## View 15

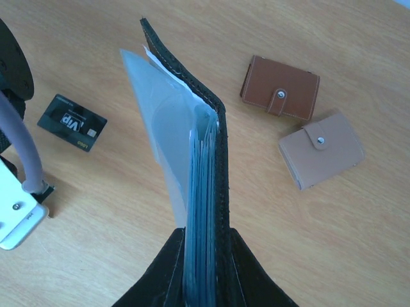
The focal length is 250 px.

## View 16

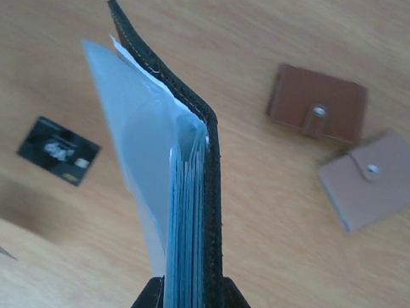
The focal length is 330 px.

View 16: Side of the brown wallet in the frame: right.
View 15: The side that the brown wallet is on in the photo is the right.
